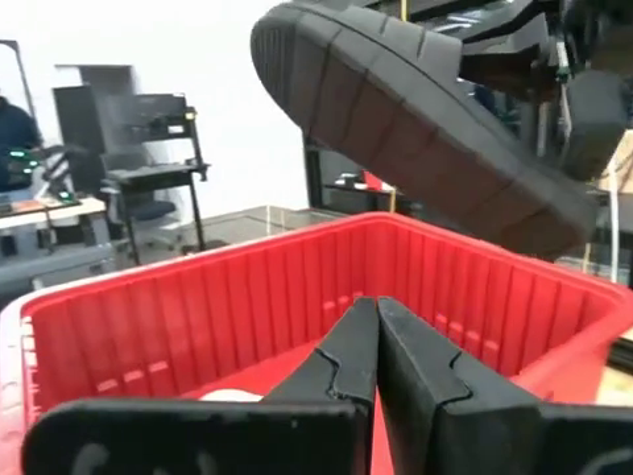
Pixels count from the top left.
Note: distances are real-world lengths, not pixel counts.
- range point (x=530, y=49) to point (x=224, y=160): 479 cm
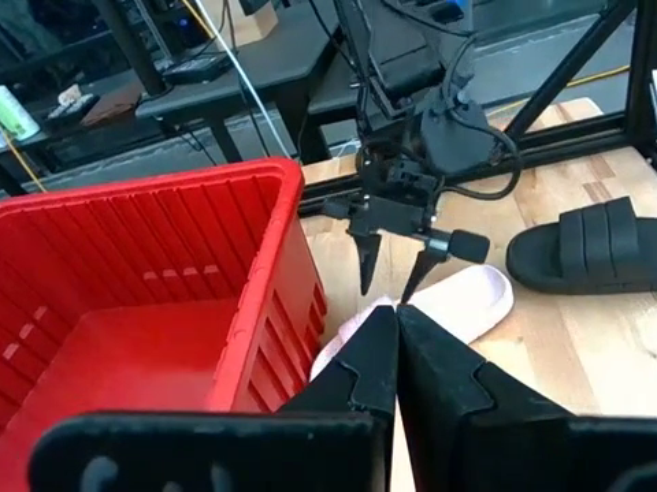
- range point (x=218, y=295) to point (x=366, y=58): 39 cm
